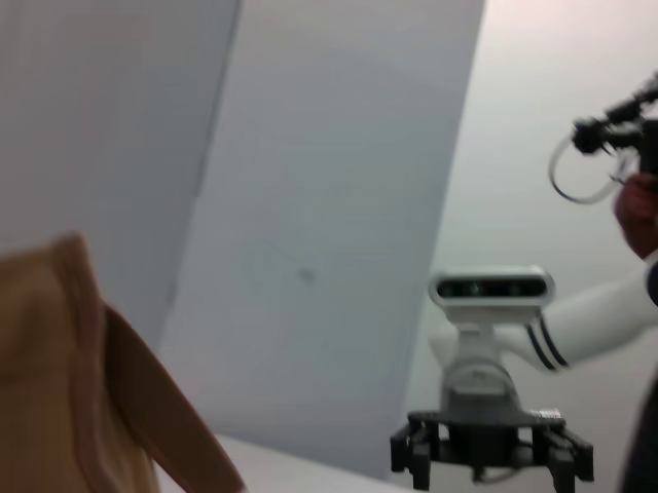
Which one's nearer, the spot at pixel (x=218, y=370) or the spot at pixel (x=37, y=124)? spot at pixel (x=37, y=124)
Compare the spot at pixel (x=382, y=88) with the spot at pixel (x=583, y=193): which one is closer to the camera? spot at pixel (x=382, y=88)
Say whether the spot at pixel (x=386, y=157) is located less than 200 centimeters from the camera that shot this. Write 1 for yes and 0 for no. 1
Check whether the distance from the camera to the spot at pixel (x=43, y=107) is below 29 centimeters. Write 1 for yes and 0 for no. 0
Quick one: depth of the spot at pixel (x=375, y=422) in centimetres? 86.5
how far the spot at pixel (x=386, y=157) from the spot at pixel (x=375, y=422)
Report lengths in centimetres. 37.0
Estimate the true distance between the spot at pixel (x=43, y=107) and the spot at pixel (x=37, y=124). Report lengths in centimetres. 1.9
